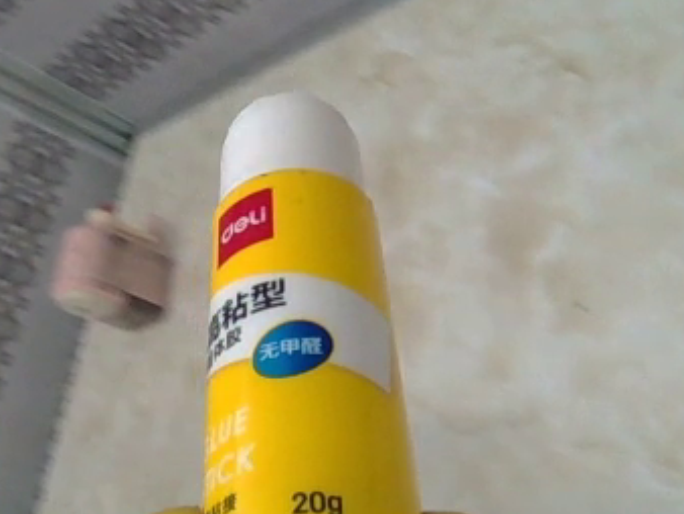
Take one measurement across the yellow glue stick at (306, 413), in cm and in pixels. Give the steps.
Actual size ≈ 2.3 cm
Opposite edges: (207, 413), (403, 413)
Size in the image = 403 - 207 = 196 px
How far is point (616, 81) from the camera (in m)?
0.407
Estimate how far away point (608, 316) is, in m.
0.363
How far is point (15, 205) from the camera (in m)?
0.833
